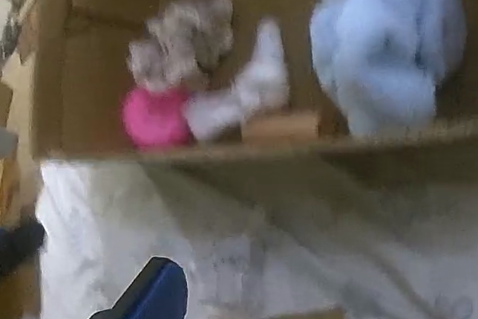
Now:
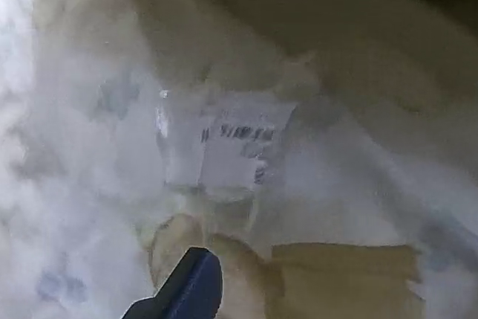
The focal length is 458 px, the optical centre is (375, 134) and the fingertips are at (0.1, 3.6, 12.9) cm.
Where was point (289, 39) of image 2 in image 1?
[246, 196]
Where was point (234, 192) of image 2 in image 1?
[234, 295]
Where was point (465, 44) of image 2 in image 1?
[340, 177]
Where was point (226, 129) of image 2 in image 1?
[223, 259]
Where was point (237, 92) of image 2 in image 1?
[228, 237]
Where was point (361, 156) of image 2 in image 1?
[300, 259]
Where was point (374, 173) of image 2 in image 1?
[309, 267]
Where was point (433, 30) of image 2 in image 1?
[322, 173]
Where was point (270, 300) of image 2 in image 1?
out of view
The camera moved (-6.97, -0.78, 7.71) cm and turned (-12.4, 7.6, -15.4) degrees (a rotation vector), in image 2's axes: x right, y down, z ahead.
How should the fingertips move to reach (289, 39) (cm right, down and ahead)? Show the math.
In image 1: (246, 196)
Lens distortion: small
Corrected for the turn = (246, 196) rotated by (12.4, -7.6, 15.4) degrees = (178, 51)
Shift in x = 178 - 289 = -111 px
Pixels from centre = 178 - 375 = -197 px
Depth = (focal length * move right - pixels from centre * move ahead) / shift = (458 * (-6.97) - (-197) * 7.71) / (-111) = (-3192.26 - (-1518.87)) / (-111) = -1673.39 / (-111) = 15.1 cm
Right of the camera = (x - centre x) * depth / focal length = (289 - 375) * 15.1 / 458 = -2.8 cm
Down from the camera = (y - centre y) * depth / focal length = (39 - 134) * 15.1 / 458 = -3.1 cm
Offset = (right, down, depth) - fingertips = (-2.8, -3.1, 15.1) - (0.1, 3.6, 12.9) = (-2.9, -6.7, 2.2) cm
Would the fingertips close on that exact spot? no
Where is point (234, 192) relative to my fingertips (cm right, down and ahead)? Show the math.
In image 1: (234, 295)
Lens distortion: too large to triangulate
Depth by eye ~ 13.7 cm
Right of the camera ~ -4.4 cm
Down from the camera ~ 1.8 cm
Offset = (right, down, depth) - fingertips = (-4.4, 1.8, 13.7) - (0.1, 3.6, 12.9) = (-4.5, -1.8, 0.8) cm
Would the fingertips close on that exact spot? maybe
